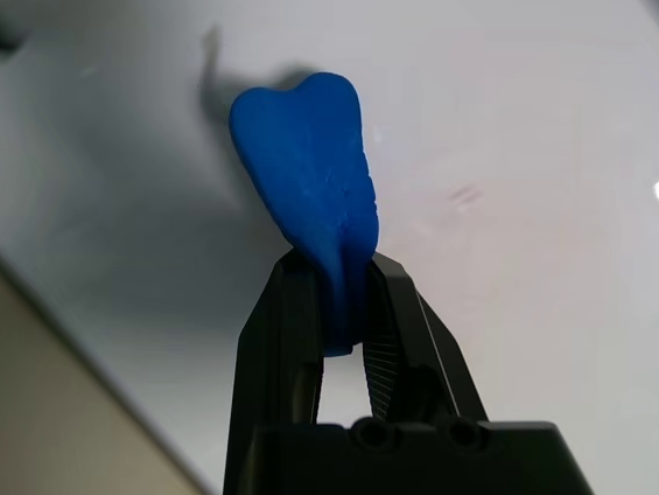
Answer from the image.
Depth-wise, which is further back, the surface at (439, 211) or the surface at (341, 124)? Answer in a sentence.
Of the surface at (439, 211) and the surface at (341, 124), the one farther from the camera is the surface at (439, 211).
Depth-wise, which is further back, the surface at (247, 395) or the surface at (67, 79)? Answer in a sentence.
Of the surface at (247, 395) and the surface at (67, 79), the one farther from the camera is the surface at (67, 79).
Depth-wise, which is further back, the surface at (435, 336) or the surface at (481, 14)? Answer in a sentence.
Of the surface at (435, 336) and the surface at (481, 14), the one farther from the camera is the surface at (481, 14).
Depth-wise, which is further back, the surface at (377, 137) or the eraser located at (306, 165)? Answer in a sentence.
Of the surface at (377, 137) and the eraser located at (306, 165), the one farther from the camera is the surface at (377, 137).
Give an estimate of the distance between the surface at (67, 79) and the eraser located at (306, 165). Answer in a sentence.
As the crow flies, the surface at (67, 79) to the eraser located at (306, 165) is 83 millimetres.
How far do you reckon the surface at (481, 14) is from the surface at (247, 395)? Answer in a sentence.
Going straight from the surface at (481, 14) to the surface at (247, 395) covers 120 millimetres.
